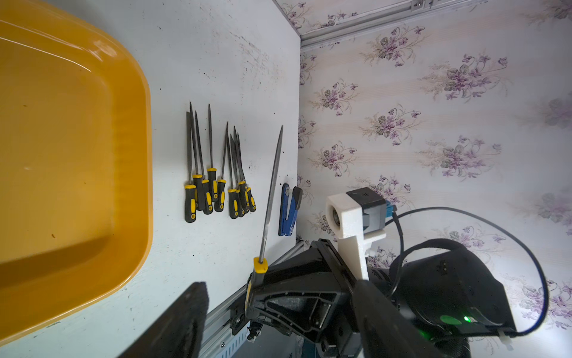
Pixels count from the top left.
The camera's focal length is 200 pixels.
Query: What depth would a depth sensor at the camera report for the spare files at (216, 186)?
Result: 39.2 cm.
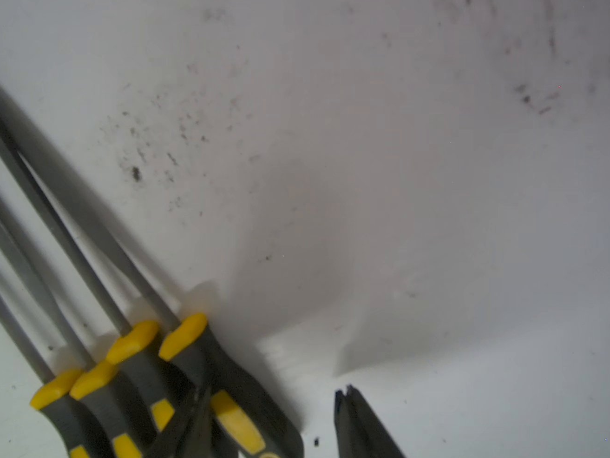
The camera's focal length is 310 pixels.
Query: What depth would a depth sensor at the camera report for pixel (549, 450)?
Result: 11.7 cm.
